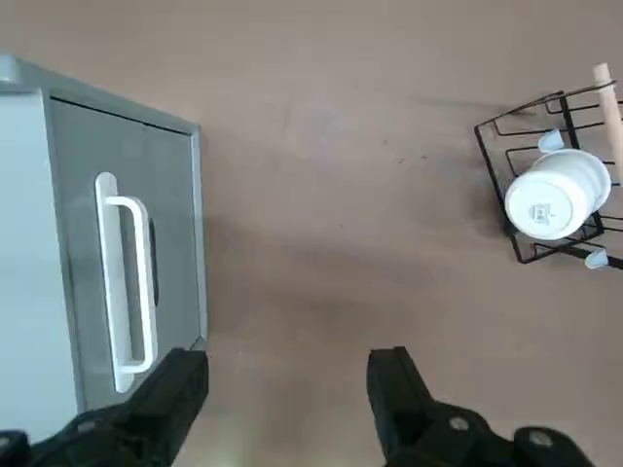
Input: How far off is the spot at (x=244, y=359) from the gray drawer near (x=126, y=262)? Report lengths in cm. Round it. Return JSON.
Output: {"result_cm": 34}
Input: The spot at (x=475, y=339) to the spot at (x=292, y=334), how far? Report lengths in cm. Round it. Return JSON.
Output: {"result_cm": 30}
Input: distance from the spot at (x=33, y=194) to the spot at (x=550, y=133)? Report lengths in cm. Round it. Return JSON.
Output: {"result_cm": 48}
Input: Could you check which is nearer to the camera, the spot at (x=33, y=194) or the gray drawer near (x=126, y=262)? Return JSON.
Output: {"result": "spot at (x=33, y=194)"}
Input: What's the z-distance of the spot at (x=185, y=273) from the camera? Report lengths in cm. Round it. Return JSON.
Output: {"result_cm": 53}
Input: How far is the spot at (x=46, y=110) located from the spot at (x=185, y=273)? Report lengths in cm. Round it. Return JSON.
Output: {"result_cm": 32}
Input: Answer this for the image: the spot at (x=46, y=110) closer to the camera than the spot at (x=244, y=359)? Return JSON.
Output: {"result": true}
